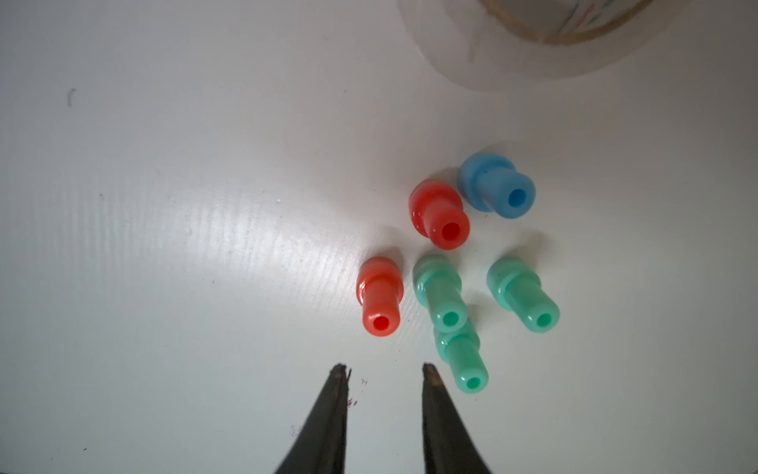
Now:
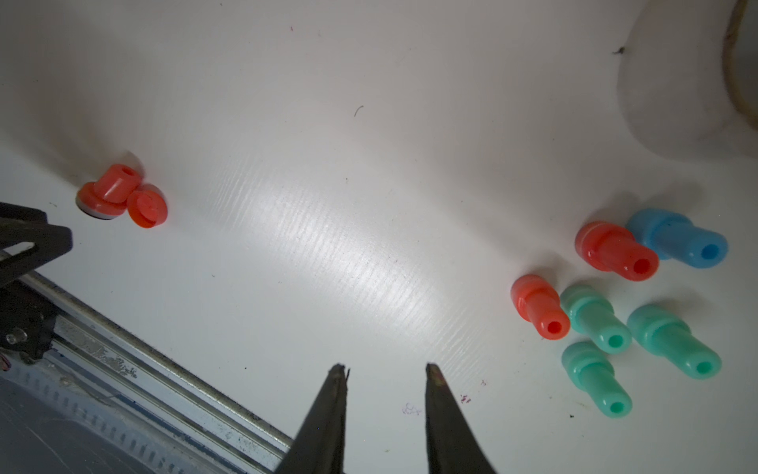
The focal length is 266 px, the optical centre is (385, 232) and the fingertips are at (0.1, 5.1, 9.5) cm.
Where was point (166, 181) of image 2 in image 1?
out of view
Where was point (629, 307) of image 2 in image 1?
[484, 264]
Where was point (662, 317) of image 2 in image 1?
[511, 270]
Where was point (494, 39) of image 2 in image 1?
out of view
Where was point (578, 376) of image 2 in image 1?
[445, 352]
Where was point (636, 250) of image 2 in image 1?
[444, 214]
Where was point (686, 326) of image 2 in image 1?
[533, 274]
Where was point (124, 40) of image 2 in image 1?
out of view
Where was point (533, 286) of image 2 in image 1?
[372, 272]
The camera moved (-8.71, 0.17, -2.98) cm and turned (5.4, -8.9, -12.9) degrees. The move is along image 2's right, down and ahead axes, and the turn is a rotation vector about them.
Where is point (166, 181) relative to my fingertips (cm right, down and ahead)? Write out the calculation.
In image 1: out of view, so can't triangulate
Depth by eye ≈ 19.4 cm
Right of the camera ≈ -16.0 cm
Down from the camera ≈ -3.4 cm
Offset = (right, down, depth) − fingertips = (-16.0, -3.4, 19.4) − (0.1, 5.1, 9.5) = (-16.1, -8.5, 9.9) cm
Between the fingers? no
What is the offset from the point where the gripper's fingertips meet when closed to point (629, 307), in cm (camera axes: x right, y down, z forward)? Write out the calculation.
In image 1: (484, 264)
Lens distortion: small
Corrected for the turn = (484, 264) rotated by (-5.4, 8.9, 12.9) degrees = (523, 321)
Disparity in x = 523 − 629 = -106 px
Pixels from centre = 523 − 385 = 138 px
Depth = (focal length × move right − pixels from centre × move ahead) / disparity = (266 × (-8.71) − 138 × (-2.98)) / (-106) = (-2316.86 − (-411.24)) / (-106) = -1905.62 / (-106) = 18.0 cm
Right of the camera ≈ 16.5 cm
Down from the camera ≈ 4.8 cm
Offset = (right, down, depth) − fingertips = (16.5, 4.8, 18.0) − (0.1, 5.1, 9.5) = (16.4, -0.3, 8.5) cm
Between the fingers? no
